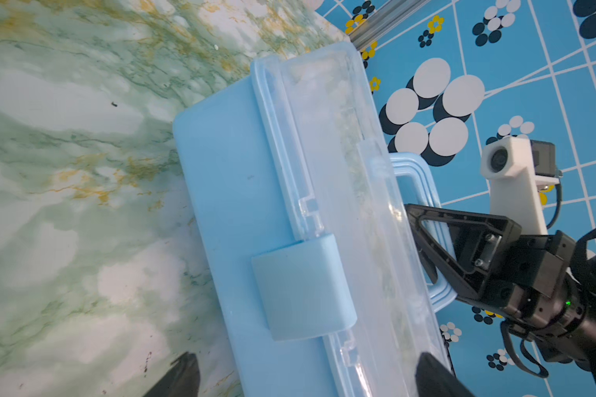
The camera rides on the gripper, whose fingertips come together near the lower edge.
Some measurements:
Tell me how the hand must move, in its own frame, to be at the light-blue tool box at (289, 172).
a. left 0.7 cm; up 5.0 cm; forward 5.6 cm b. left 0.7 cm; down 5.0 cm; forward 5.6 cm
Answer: a. left 0.7 cm; up 5.0 cm; forward 5.6 cm
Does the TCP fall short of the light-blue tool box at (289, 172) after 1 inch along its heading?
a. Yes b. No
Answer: a. Yes
